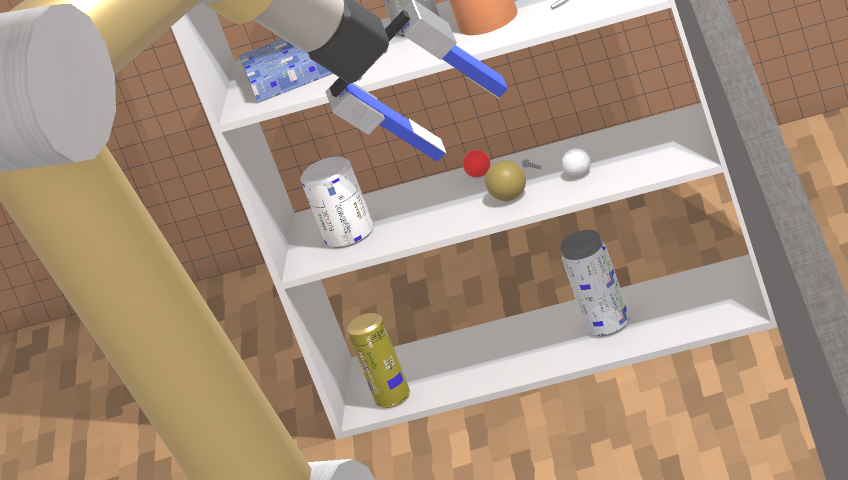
Find the distance between the surface at [356, 46] and the camera. (in feet) -> Approx. 8.5 feet.
Depth reading at the surface at [312, 465], in feet? -> Approx. 7.6 feet.
Please tell me the depth of the surface at [115, 315] as seen from the camera. (in feet) -> Approx. 7.0 feet.
How much distance separates the camera from the surface at [362, 351], in feet? -> Approx. 14.2 feet.
Camera-to-surface at [170, 73] range, in feet? -> Approx. 15.6 feet.
